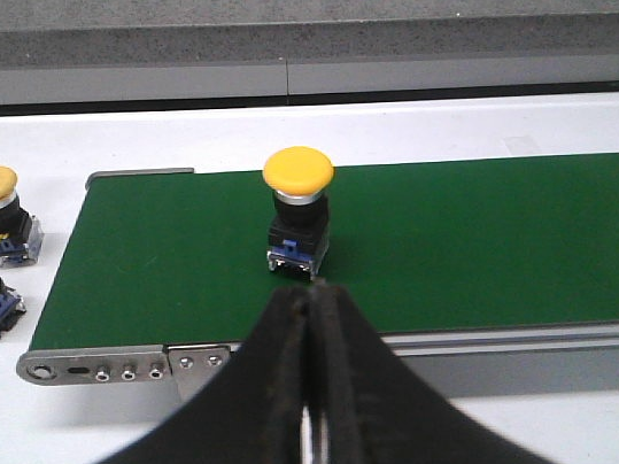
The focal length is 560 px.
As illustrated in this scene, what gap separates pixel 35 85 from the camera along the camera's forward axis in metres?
0.57

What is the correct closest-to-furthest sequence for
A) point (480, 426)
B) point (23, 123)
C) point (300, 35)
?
point (480, 426) → point (300, 35) → point (23, 123)

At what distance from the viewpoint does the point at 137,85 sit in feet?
1.91

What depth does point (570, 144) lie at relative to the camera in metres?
0.55

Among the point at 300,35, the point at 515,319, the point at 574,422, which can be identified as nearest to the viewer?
the point at 515,319

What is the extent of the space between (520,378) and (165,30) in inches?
16.88

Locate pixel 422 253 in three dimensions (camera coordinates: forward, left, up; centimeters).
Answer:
(35.5, -7.1, -1.3)

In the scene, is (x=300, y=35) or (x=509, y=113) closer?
(x=300, y=35)

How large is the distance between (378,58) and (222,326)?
359 millimetres

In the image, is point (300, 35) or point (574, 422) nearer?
point (574, 422)

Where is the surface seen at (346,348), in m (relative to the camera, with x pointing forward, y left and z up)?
(0.089, -0.006, -0.018)

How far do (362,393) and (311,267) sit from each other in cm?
25.3

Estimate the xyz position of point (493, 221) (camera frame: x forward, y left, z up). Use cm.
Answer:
(37.6, -12.2, 0.7)

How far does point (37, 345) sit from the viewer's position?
1.020 ft

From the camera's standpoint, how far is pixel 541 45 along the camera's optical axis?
56.1cm

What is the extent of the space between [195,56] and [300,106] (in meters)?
0.12

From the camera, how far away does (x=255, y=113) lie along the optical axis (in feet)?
1.95

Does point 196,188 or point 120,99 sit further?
point 120,99

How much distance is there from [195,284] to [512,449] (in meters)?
0.29

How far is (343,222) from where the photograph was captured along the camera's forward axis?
37.7 centimetres

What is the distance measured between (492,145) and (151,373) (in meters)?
0.39

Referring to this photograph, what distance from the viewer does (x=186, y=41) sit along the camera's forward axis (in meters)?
0.54

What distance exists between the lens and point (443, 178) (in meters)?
0.41
